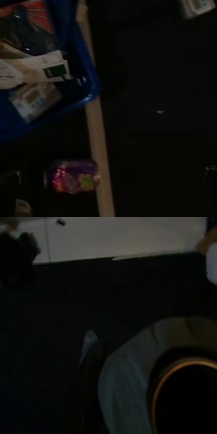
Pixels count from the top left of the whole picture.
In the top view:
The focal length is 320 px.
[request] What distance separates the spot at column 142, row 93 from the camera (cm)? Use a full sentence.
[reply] In camera coordinates, the spot at column 142, row 93 has a depth of 58.9 centimetres.
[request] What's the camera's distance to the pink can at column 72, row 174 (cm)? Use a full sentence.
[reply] The camera sees the pink can at column 72, row 174 at a depth of 52.8 centimetres.
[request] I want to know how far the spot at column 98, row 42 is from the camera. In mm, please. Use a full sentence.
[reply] The spot at column 98, row 42 is at a depth of 580 millimetres.
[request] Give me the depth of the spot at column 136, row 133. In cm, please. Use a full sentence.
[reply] The spot at column 136, row 133 is at a depth of 58.8 centimetres.
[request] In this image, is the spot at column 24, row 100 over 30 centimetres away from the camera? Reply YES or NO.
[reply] YES.
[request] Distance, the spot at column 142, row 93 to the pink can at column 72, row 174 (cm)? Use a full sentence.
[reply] The distance of the spot at column 142, row 93 from the pink can at column 72, row 174 is about 19.2 centimetres.
